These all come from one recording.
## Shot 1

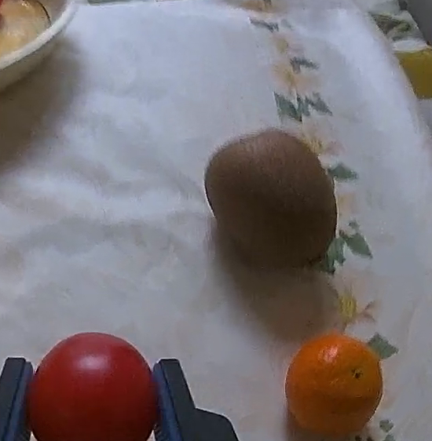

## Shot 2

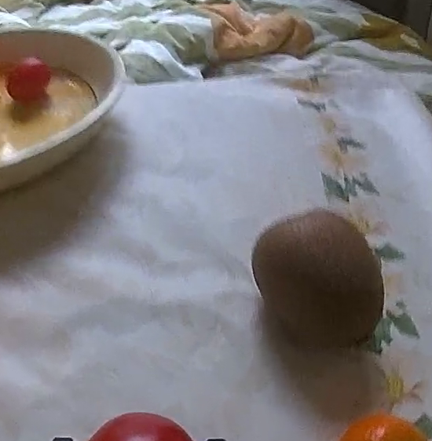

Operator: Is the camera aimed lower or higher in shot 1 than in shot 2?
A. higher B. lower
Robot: B
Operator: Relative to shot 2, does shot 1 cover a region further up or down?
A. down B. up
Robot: A
